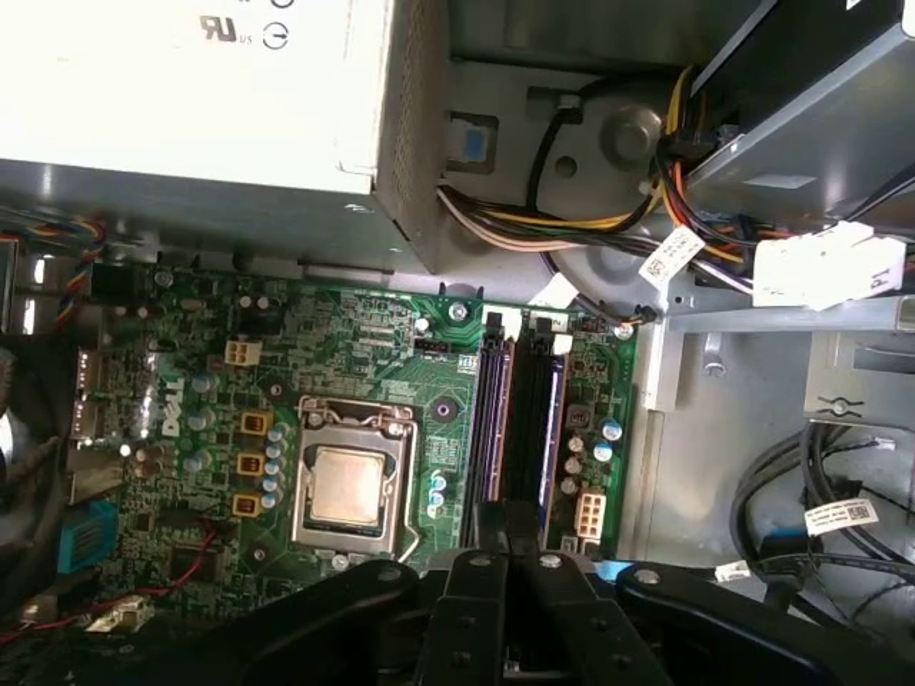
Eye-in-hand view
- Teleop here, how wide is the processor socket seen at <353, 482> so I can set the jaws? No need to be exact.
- 50 mm
